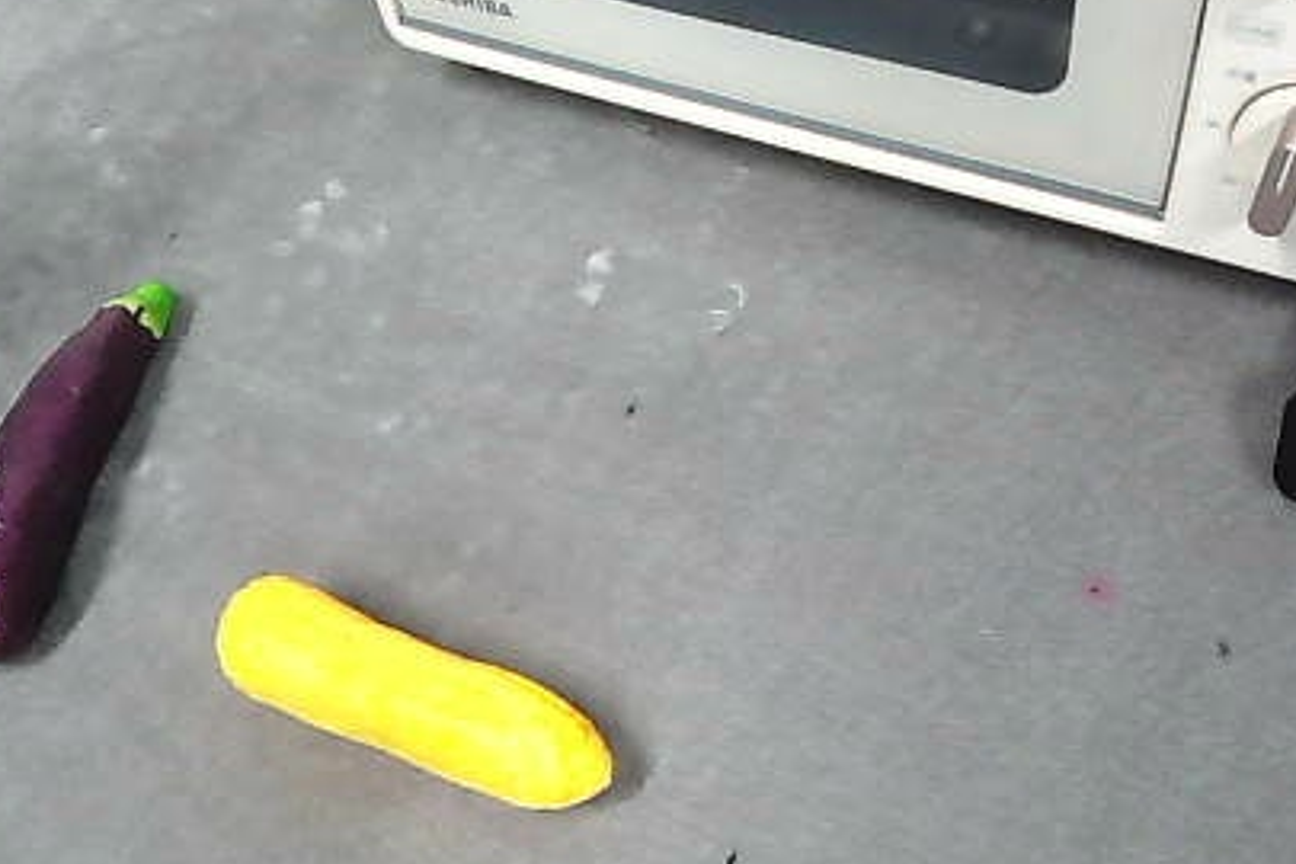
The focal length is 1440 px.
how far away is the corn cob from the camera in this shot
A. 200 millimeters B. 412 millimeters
B

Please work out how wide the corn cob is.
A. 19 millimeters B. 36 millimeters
B

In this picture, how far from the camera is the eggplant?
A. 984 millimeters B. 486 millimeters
B

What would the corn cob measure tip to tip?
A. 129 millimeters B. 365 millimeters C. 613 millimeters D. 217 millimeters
A

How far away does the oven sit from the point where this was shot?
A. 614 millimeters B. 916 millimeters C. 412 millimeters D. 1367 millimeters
C

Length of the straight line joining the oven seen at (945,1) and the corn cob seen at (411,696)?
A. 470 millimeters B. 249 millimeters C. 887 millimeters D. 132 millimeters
B

